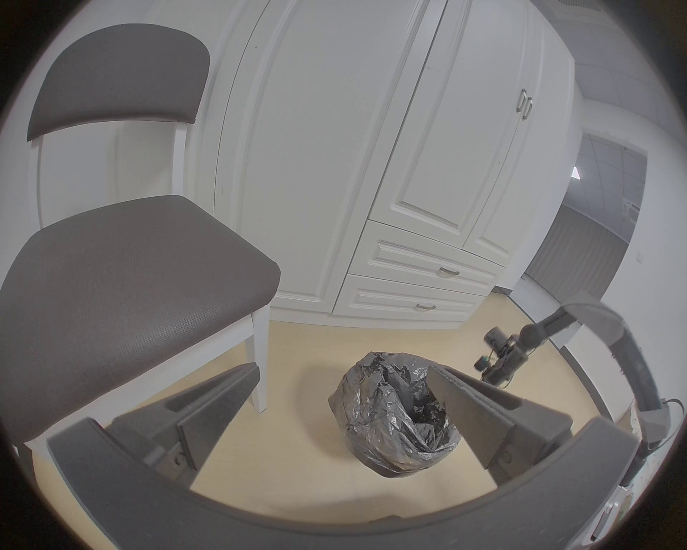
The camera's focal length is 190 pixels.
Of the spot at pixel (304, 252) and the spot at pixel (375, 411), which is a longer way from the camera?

the spot at pixel (304, 252)

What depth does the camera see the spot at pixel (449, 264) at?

642 mm

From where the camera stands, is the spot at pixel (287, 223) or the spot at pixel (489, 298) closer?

the spot at pixel (287, 223)

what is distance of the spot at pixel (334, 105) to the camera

317 mm

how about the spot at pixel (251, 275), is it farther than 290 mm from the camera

no

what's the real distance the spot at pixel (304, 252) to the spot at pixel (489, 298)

1947 mm

